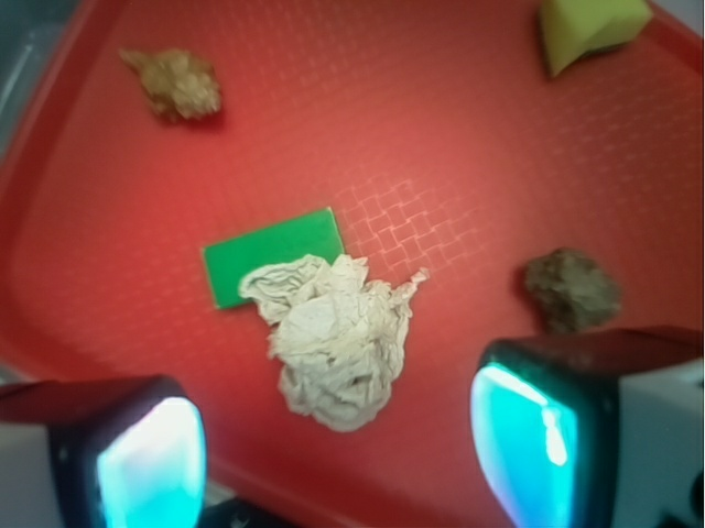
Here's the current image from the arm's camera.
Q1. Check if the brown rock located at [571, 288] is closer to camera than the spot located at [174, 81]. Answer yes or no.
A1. yes

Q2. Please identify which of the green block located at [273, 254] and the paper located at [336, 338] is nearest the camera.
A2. the paper

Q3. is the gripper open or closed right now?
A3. it's open, with a wide gap between the two fingers.

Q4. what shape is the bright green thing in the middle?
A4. it looks like a flat rectangle, with one corner covered.

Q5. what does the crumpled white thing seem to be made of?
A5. it looks like it's made of thin paper, maybe tissue.

